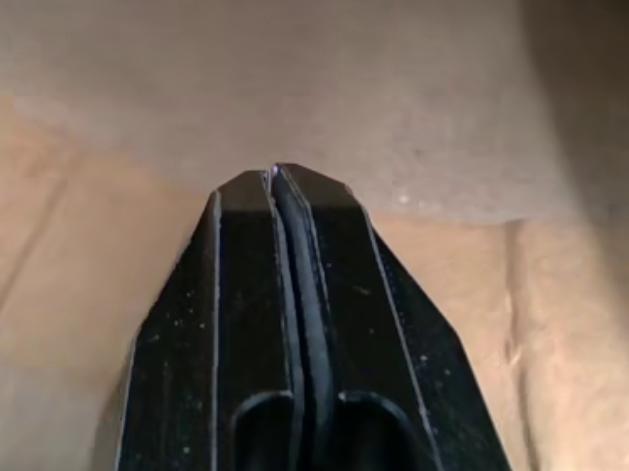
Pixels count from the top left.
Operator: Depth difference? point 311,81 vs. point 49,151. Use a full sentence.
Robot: The additional distance from the camera to point 311,81, beyond point 49,151, is 1.1in.
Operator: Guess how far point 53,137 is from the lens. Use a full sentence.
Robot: The distance between the lens and point 53,137 is 4.3in.
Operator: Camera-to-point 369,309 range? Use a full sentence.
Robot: Relative to the camera, point 369,309 sits at a depth of 2.6in.
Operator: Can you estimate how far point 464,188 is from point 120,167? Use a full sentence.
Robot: The distance from point 120,167 to point 464,188 is 2.3in.
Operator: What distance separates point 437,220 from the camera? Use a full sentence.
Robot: In camera coordinates, point 437,220 has a depth of 4.5in.
